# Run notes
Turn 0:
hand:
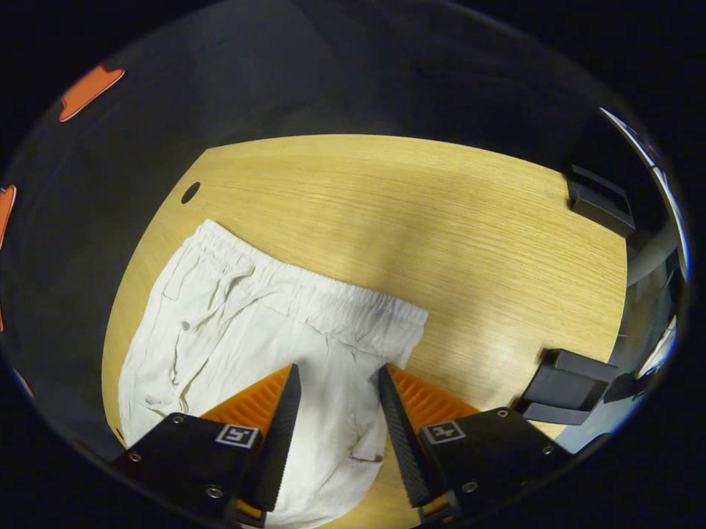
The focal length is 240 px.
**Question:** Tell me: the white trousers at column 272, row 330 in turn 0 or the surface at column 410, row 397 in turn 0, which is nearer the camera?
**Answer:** the surface at column 410, row 397 in turn 0

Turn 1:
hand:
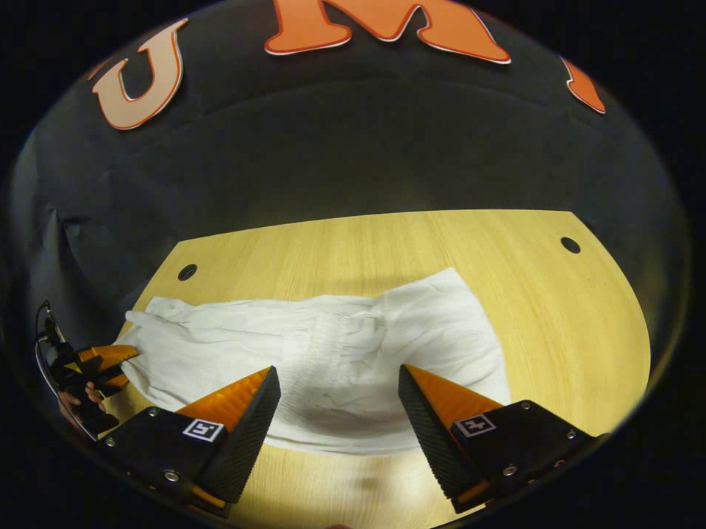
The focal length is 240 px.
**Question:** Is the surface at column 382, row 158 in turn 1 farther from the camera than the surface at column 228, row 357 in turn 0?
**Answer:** yes

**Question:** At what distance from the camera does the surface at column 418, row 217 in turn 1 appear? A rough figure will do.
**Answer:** 48 cm

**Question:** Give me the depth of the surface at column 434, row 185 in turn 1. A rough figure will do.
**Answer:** 39 cm

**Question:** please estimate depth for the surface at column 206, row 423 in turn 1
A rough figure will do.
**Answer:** 6 cm

